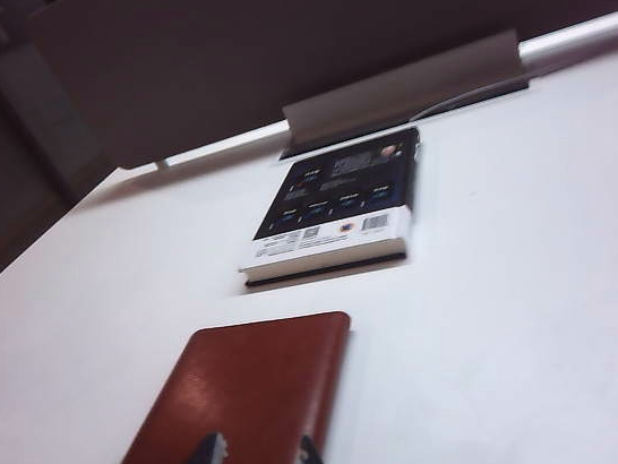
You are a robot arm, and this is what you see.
Taking 0.8 meters as the threshold, is the black book at (336, 207) beyond it from the camera? (Y/N) N.
Taking 0.5 meters as the threshold, is the red book at (241, 406) beyond it from the camera? (Y/N) N.
Taking 0.1 meters as the threshold, is point (398, 429) beyond it from the camera? (Y/N) Y.
